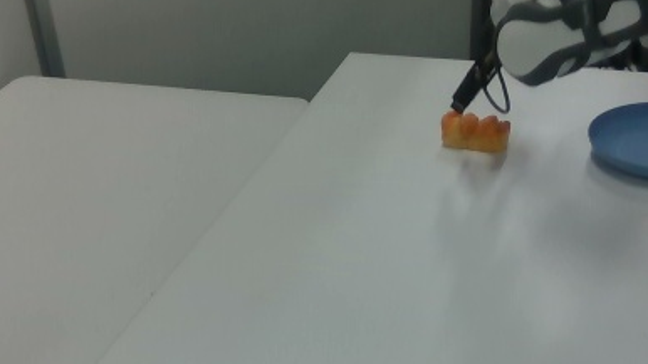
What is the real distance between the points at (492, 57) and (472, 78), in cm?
3.8
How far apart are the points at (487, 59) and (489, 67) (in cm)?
1.4
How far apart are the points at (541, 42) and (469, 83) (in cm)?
25.0
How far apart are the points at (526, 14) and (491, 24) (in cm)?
18.6
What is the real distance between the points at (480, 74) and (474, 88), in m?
0.02
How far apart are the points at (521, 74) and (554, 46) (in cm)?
6.4
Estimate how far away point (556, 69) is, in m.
1.23
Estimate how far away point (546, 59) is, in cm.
121.4
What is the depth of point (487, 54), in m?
1.43
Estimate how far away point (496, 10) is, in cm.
137.2
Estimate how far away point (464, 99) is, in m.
1.48
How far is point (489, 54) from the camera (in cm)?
142.9
